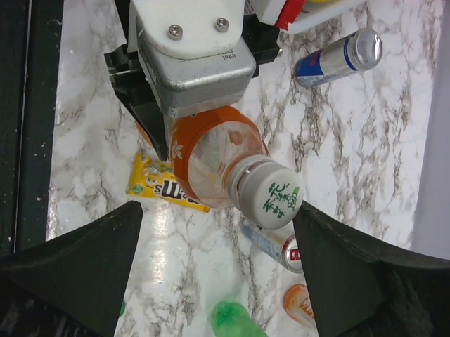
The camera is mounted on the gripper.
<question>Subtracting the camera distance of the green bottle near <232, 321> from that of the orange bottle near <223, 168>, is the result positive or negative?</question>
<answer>negative</answer>
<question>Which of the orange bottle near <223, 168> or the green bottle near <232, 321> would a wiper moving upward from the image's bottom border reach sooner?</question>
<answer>the green bottle</answer>
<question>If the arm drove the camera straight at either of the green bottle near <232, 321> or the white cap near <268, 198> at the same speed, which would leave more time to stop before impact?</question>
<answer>the green bottle</answer>
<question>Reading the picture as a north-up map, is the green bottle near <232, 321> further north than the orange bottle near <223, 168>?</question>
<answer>no</answer>
